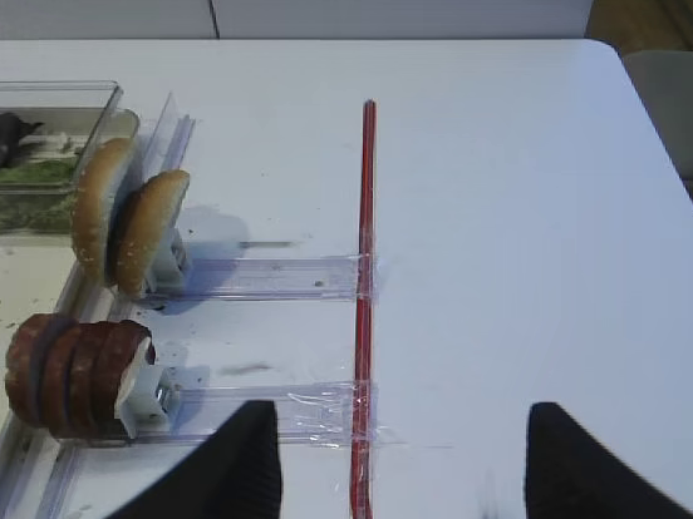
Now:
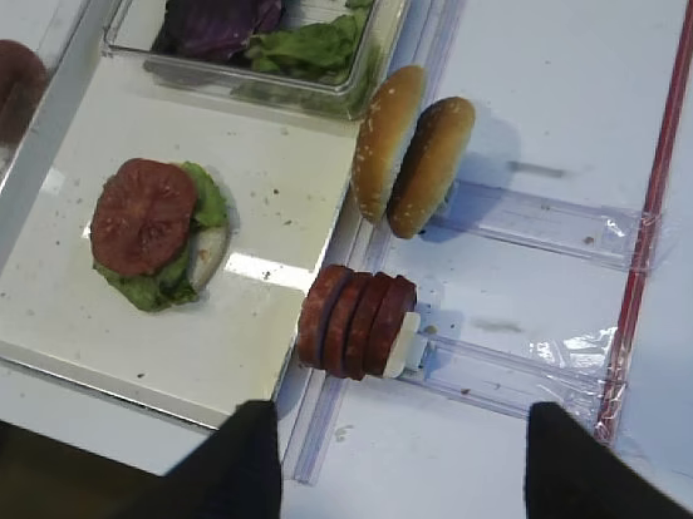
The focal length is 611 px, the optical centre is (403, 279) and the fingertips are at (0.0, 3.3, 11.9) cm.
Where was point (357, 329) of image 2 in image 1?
[80, 365]
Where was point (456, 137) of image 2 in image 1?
[170, 184]
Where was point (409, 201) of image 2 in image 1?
[130, 240]
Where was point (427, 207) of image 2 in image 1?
[149, 243]
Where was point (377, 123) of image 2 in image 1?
[89, 168]
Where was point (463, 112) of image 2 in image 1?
[178, 173]
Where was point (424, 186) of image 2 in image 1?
[144, 221]
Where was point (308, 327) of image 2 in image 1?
[18, 360]
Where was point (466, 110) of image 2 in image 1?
[181, 173]
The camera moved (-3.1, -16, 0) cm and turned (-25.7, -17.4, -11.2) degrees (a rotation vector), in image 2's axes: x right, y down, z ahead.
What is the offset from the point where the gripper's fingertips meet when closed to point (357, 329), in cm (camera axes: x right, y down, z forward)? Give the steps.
In image 1: (80, 365)
Lens distortion: small
Without the rotation = (80, 365) rotated by (25.7, 17.4, 11.2) degrees = (297, 44)
Disparity in y = 44 - 329 = -285 px
Pixels from centre = 44 - 279 = -235 px
Depth = (focal length · move down - pixels from centre · move ahead) / disparity = (611 · (-16) - (-235) · 0) / (-285) = (-9776 - 0) / (-285) = -9776 / (-285) = 34.3 cm
Right of the camera = (x - centre x) · depth / focal length = (357 - 403) · 34.3 / 611 = -2.6 cm
Down from the camera = (y - centre y) · depth / focal length = (329 - 279) · 34.3 / 611 = 2.8 cm
Offset = (right, down, depth) - fingertips = (-2.6, 2.8, 34.3) - (0.0, 3.3, 11.9) = (-2.6, -0.5, 22.4) cm
Between the fingers? no
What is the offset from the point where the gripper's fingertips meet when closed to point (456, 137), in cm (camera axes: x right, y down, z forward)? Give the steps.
In image 1: (170, 184)
Lens distortion: small
Without the rotation = (170, 184) rotated by (25.7, 17.4, 11.2) degrees = (397, -157)
Disparity in y = -157 - 137 = -294 px
Pixels from centre = -157 - 279 = -436 px
Depth = (focal length · move down - pixels from centre · move ahead) / disparity = (611 · (-16) - (-436) · 0) / (-294) = (-9776 - 0) / (-294) = -9776 / (-294) = 33.3 cm
Right of the camera = (x - centre x) · depth / focal length = (456 - 403) · 33.3 / 611 = 2.9 cm
Down from the camera = (y - centre y) · depth / focal length = (137 - 279) · 33.3 / 611 = -7.7 cm
Offset = (right, down, depth) - fingertips = (2.9, -7.7, 33.3) - (0.0, 3.3, 11.9) = (2.9, -11.0, 21.4) cm
Between the fingers? no
